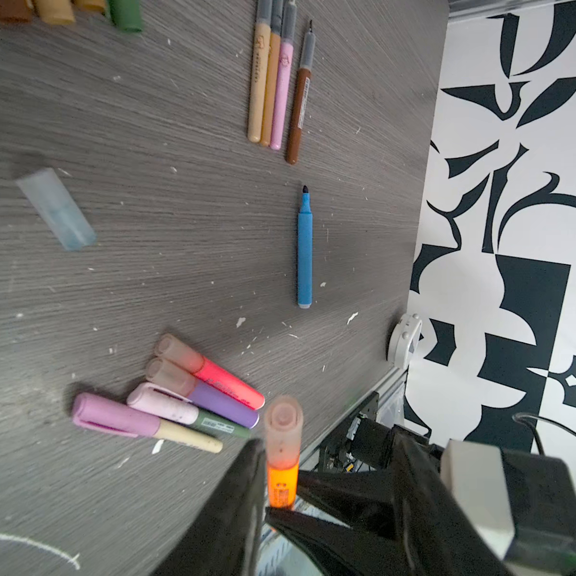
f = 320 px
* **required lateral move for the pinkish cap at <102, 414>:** left
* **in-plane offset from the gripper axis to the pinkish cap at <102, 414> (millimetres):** 131 left; 67 down
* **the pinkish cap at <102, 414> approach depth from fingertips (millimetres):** 75
